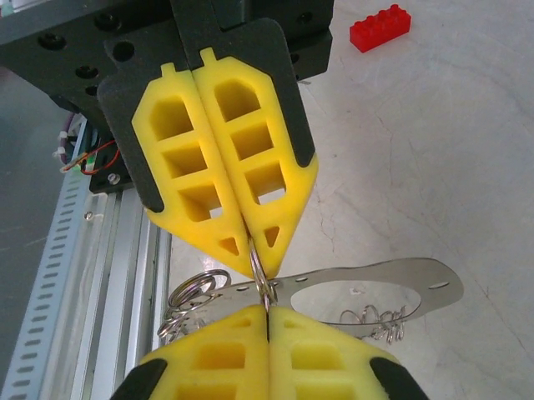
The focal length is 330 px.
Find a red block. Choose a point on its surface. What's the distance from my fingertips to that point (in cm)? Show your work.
Where the fingertips would meet: pixel (268, 324), depth ≈ 9.3 cm
Red block: pixel (380, 28), depth ≈ 38.1 cm
Forward = object depth − fingertip depth = 38.1 − 9.3 = 28.8 cm
Right of the fingertips ≈ 13.7 cm
Down from the fingertips ≈ -23.8 cm
Distance = √(forward² + right² + down²) = √(28.8² + 13.7² + (-23.8)²) = 39.8 cm
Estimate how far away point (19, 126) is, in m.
0.50
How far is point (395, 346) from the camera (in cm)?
23.3
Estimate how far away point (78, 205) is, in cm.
38.0
